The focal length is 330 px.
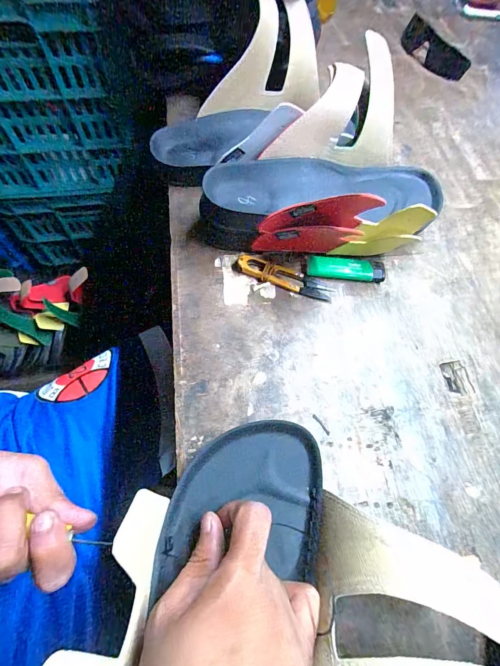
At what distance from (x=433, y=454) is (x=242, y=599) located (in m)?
0.19

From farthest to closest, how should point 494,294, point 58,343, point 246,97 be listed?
1. point 58,343
2. point 246,97
3. point 494,294

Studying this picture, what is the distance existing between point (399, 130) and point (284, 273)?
29.8 cm

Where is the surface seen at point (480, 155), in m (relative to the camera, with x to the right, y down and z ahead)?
(0.308, -0.238, 0.439)

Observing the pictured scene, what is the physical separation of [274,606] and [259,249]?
0.28 m

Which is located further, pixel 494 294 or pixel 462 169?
pixel 462 169

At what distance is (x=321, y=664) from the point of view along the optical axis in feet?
0.59

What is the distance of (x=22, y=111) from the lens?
20.60 inches

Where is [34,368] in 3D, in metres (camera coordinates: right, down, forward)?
(-0.469, 0.078, 0.716)

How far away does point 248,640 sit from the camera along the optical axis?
6.25 inches

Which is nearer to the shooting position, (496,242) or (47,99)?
(496,242)

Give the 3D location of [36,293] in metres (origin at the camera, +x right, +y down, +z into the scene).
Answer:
(-0.460, -0.086, 0.710)

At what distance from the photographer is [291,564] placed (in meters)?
0.23

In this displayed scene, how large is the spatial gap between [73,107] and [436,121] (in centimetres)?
55.7

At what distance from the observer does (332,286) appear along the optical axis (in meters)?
0.34

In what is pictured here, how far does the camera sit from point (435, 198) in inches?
14.26

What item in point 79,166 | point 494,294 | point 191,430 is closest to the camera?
point 191,430

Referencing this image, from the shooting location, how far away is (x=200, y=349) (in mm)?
300

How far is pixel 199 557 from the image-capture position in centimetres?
20.3

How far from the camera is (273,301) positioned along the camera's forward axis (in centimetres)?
33.0

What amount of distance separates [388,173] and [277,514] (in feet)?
1.19

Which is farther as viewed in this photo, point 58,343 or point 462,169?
point 58,343

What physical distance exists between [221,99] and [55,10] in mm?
250
